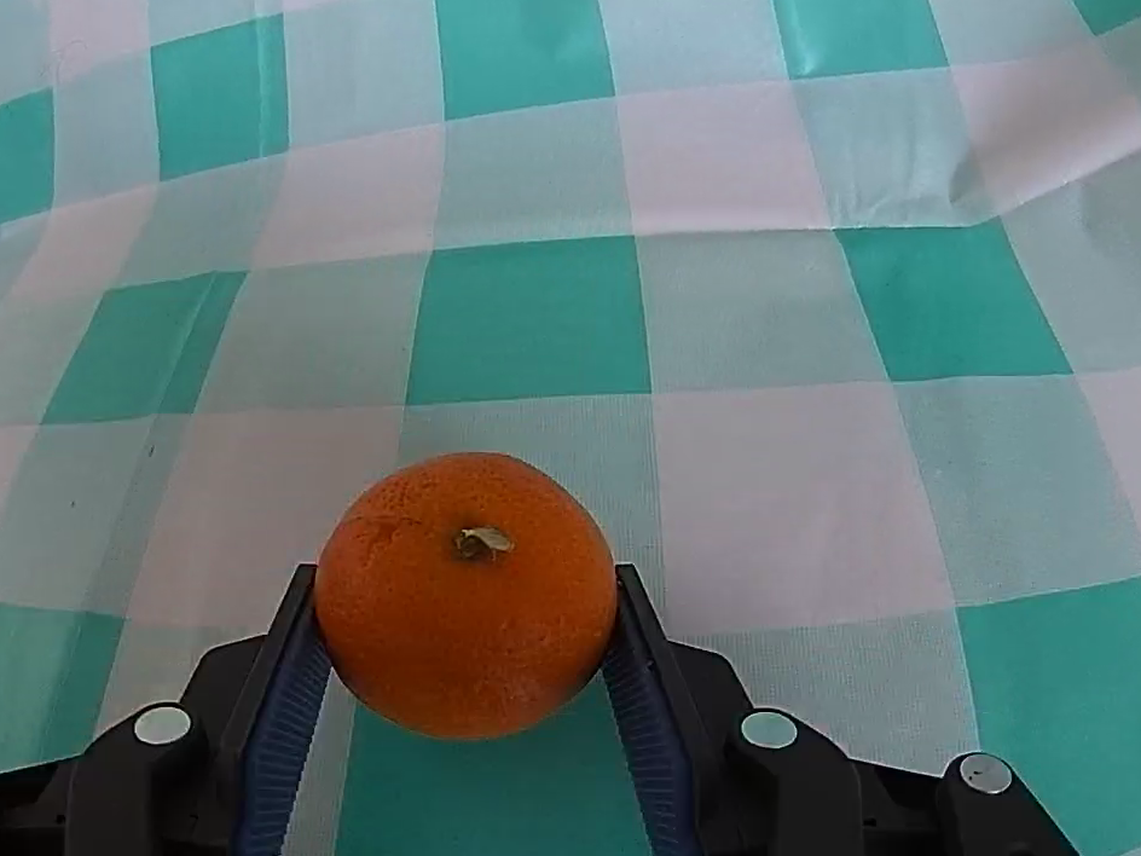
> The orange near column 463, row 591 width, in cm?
4.3cm
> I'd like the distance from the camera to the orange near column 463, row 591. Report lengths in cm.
9.7cm
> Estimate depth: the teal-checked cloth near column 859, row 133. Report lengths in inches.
7.6in
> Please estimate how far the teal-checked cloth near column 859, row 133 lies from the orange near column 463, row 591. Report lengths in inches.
7.4in
